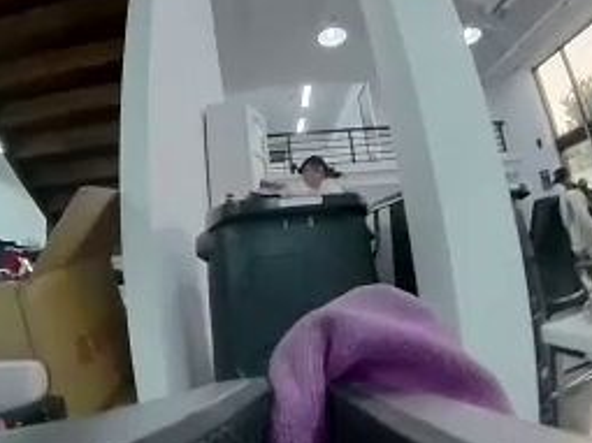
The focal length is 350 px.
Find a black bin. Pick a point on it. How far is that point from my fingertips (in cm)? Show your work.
Where the fingertips would meet: at (277, 374), depth ~ 10.7 cm
Black bin: at (279, 256), depth ~ 102.3 cm
Forward = object depth - fingertip depth = 102.3 - 10.7 = 91.6 cm
Right of the fingertips ~ -5.1 cm
Down from the fingertips ~ 8.5 cm
Straight-line distance = sqrt(forward**2 + right**2 + down**2) = sqrt(91.6**2 + (-5.1)**2 + 8.5**2) = 92.1 cm
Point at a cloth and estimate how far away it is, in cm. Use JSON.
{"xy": [377, 339], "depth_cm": 10.6}
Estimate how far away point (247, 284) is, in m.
0.994
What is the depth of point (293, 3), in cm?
354.5
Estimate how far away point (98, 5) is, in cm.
161.0
